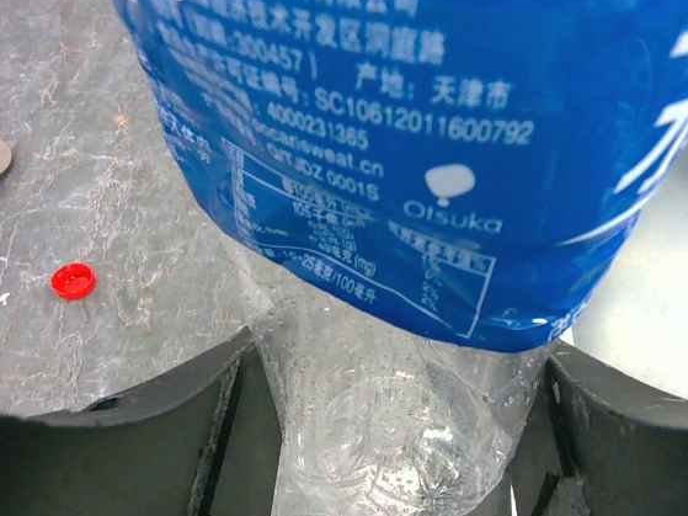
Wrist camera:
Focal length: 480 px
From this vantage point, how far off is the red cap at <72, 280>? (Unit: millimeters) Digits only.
396
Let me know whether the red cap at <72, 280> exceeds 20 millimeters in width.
Yes.
